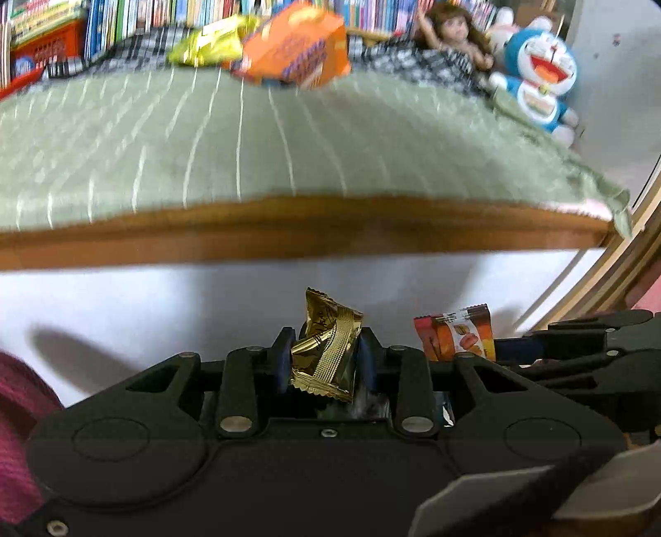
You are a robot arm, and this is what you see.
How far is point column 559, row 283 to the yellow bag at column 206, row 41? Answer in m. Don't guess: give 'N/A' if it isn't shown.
Around 0.677 metres.
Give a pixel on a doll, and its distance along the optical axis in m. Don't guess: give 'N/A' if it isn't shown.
column 450, row 32, 0.523 metres
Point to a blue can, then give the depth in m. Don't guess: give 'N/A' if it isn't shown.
N/A
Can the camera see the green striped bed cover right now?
yep
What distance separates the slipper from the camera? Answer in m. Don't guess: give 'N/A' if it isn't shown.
N/A
